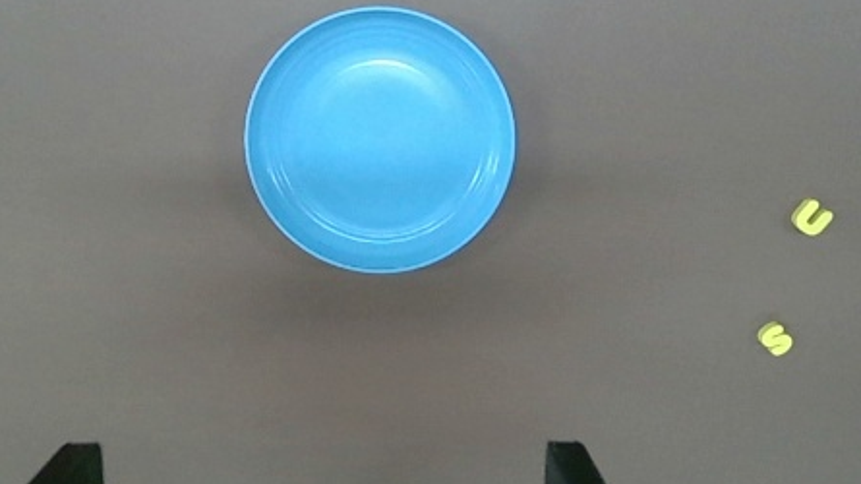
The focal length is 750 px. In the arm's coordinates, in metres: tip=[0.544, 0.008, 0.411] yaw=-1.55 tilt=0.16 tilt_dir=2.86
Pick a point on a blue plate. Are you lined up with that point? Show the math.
Blue plate: pixel (378, 138)
Where the gripper would land: (385, 127)
Gap right in the picture ≈ -0.006 m
Gap up in the picture ≈ -0.009 m
Picture right, in the arm's axes = (cos(yaw), sin(yaw)) = (cos(-1.55), sin(-1.55)) = (0.021, -1.000)
Picture up, in the arm's axes = (-sin(yaw), cos(yaw)) = (1.000, 0.021)
Move = gap right * picture right + gap up * picture up = -0.006 * (0.021, -1.000) + (-0.009) * (1.000, 0.021) = (-0.009, 0.006) m
Target = tip + move = (0.544, 0.008) + (-0.009, 0.006) = (0.535, 0.014) m
Distance to move = sqrt((-0.009)^2 + 0.006^2) = 0.011 m
Lined up (within 0.02 m)? 0.011 < 0.02, so yes
